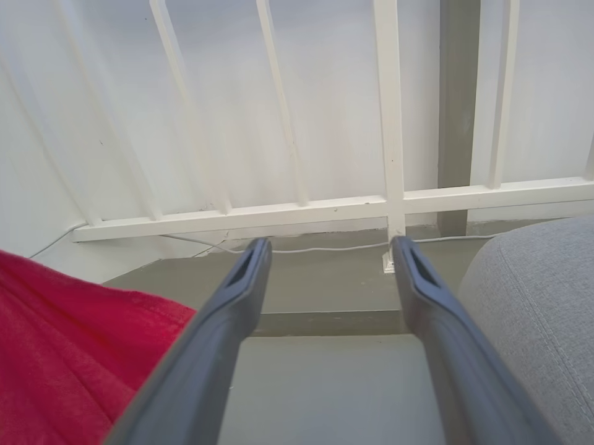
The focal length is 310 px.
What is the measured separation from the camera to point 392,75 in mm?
528

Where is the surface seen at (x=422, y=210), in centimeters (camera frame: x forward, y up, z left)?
(62.9, 2.6, -27.2)

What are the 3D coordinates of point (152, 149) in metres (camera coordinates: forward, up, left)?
(0.965, 0.227, 0.443)

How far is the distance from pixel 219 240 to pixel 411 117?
2.344 feet

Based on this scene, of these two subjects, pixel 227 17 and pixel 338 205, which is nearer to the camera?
pixel 338 205

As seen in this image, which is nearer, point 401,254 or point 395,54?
point 401,254

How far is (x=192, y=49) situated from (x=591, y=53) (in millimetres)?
961

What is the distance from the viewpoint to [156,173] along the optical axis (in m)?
1.002

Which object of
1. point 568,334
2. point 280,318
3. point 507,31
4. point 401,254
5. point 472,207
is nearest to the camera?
point 401,254

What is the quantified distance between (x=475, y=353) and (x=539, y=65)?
879 millimetres

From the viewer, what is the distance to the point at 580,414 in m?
0.183

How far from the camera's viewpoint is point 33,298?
0.226 m

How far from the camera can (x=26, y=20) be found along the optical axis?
0.673 metres

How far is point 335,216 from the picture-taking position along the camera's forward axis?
0.676 m

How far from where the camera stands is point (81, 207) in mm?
830

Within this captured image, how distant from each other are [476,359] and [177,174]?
3.416ft

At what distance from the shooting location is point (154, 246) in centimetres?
98.7

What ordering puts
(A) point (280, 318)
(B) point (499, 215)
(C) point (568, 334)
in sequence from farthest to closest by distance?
(B) point (499, 215)
(A) point (280, 318)
(C) point (568, 334)

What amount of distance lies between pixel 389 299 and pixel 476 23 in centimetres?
62.6

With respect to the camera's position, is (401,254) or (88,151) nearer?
(401,254)

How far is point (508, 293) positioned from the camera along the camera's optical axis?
29.2cm

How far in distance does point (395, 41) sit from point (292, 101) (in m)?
0.366

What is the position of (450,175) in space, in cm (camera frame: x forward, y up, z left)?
(77.0, 12.6, -40.9)
